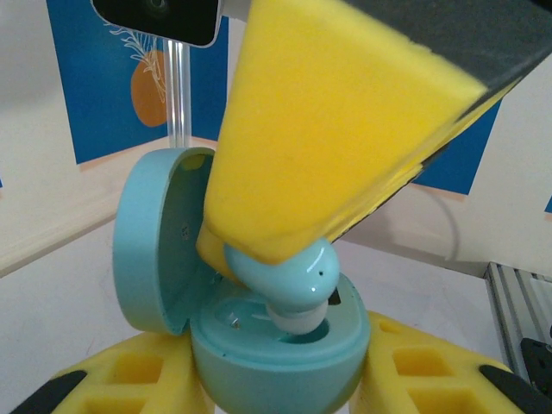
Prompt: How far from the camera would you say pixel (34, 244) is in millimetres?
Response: 569 millimetres.

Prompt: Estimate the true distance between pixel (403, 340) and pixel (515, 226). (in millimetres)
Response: 693 millimetres.

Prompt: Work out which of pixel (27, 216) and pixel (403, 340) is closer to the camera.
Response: Pixel (403, 340).

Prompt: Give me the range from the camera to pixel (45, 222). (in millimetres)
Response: 579 millimetres.

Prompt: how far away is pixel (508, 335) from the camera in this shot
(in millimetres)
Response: 485 millimetres.

